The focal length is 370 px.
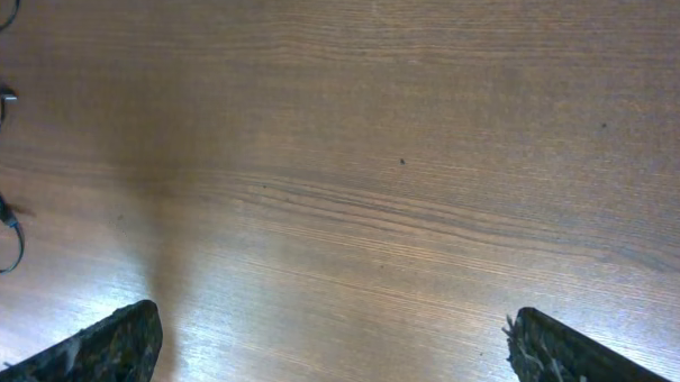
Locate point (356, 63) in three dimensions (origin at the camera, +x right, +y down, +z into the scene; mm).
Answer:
(18, -134, 381)

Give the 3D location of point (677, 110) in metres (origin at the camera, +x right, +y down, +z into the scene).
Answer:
(0.284, -0.068, 0.305)

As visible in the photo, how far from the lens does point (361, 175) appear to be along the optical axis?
0.385m

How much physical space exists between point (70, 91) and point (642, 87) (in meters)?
0.662

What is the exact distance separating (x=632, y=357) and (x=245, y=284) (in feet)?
1.278

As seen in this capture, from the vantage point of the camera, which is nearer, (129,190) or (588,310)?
(588,310)

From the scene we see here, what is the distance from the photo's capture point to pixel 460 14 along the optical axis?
350 mm

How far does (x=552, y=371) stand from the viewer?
7.9cm

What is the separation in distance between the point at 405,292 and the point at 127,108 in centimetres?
41.5

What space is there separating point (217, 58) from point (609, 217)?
0.438 meters

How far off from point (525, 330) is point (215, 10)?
1.512 feet

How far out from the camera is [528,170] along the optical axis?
0.339 metres

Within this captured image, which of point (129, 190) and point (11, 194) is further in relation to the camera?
point (11, 194)

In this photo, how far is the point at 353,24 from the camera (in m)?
0.381

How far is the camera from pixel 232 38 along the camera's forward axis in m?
0.422

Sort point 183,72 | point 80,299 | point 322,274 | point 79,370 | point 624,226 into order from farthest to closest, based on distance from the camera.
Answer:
1. point 80,299
2. point 183,72
3. point 322,274
4. point 624,226
5. point 79,370

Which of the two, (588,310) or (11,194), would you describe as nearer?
(588,310)

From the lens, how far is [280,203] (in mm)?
414

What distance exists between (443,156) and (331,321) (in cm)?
21.5

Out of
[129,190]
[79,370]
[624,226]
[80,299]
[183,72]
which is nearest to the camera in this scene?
[79,370]

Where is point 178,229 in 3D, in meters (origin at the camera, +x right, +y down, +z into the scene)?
(-0.203, 0.049, 0.456)

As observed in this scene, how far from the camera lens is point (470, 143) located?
353mm

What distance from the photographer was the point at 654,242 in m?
0.313
